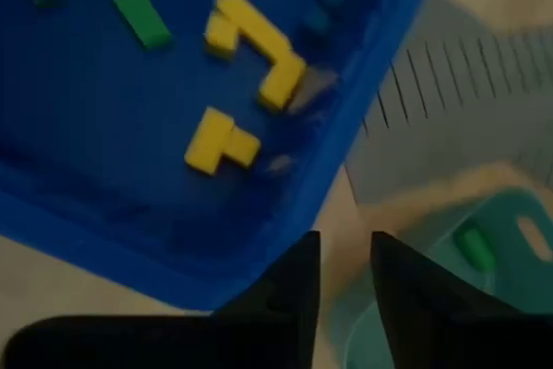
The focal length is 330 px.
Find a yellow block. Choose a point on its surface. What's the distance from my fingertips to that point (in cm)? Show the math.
Where the fingertips would meet: pixel (348, 245), depth ≈ 11.0 cm
Yellow block: pixel (282, 78), depth ≈ 36.7 cm
Forward = object depth − fingertip depth = 36.7 − 11.0 = 25.7 cm
Right of the fingertips ≈ -4.9 cm
Down from the fingertips ≈ -14.0 cm
Total distance = √(forward² + right² + down²) = √(25.7² + (-4.9)² + (-14.0)²) = 29.7 cm
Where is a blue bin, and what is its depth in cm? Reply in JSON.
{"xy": [207, 254], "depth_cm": 18.0}
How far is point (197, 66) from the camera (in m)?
0.358
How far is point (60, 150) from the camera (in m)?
0.305
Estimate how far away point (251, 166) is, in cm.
35.0
